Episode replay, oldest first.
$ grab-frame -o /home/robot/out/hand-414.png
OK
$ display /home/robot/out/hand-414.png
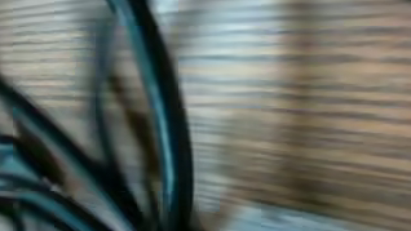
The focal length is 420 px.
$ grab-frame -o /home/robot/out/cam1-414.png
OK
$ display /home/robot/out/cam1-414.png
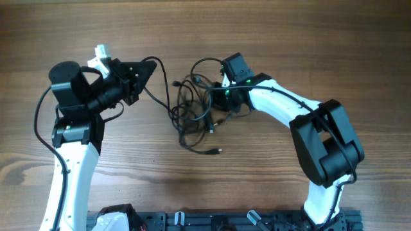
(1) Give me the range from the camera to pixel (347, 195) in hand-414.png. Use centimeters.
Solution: 9.2
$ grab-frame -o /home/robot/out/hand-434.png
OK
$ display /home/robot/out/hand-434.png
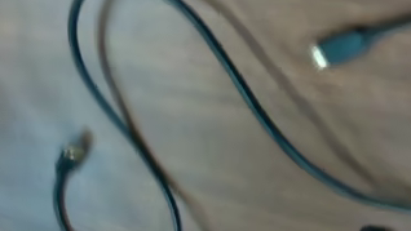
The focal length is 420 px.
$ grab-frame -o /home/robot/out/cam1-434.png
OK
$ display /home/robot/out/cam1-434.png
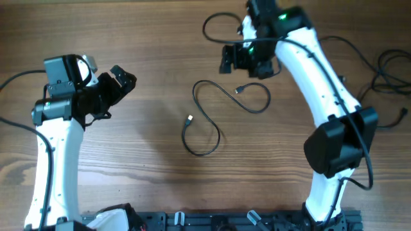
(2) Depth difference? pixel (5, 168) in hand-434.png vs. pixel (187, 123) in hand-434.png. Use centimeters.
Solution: 6.8
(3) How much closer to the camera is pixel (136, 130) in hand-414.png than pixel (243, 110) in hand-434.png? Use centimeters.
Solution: 13.4
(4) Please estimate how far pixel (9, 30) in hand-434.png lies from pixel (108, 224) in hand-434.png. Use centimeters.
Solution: 16.0
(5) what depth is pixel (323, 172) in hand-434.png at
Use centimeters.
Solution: 24.9
